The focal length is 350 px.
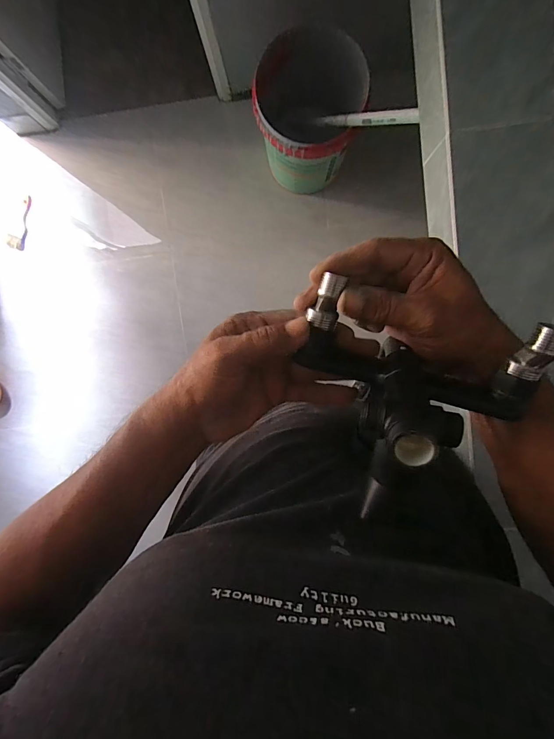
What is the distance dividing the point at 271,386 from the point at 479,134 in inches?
19.98

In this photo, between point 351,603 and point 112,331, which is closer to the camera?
point 351,603

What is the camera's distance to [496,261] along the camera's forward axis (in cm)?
51.3

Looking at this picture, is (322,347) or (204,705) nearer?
(204,705)

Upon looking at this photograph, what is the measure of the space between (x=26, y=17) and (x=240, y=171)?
2.740 ft

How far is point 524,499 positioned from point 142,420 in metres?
0.321

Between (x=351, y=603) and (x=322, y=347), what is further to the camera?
(x=322, y=347)

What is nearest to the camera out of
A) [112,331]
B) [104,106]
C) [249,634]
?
[249,634]

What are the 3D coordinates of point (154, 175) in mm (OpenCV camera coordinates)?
(-460, -731, 1331)

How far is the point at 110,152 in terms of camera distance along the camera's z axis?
52.50 inches

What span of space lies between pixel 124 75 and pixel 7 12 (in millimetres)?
446

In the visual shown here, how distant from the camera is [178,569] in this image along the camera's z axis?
188mm

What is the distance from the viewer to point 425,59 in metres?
0.558

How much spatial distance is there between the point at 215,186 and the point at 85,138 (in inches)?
20.02

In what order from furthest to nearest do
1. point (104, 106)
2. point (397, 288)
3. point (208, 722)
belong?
point (104, 106)
point (397, 288)
point (208, 722)

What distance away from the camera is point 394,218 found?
1241mm

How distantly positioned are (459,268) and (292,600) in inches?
9.35

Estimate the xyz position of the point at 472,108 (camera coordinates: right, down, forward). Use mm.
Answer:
(280, -374, 506)

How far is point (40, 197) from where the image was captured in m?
1.331

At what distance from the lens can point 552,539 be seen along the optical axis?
11.65 inches

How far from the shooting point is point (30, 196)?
4.372 ft

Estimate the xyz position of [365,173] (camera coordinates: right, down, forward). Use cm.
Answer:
(30.1, -66.6, 119.9)

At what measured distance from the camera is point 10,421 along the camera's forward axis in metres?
1.394
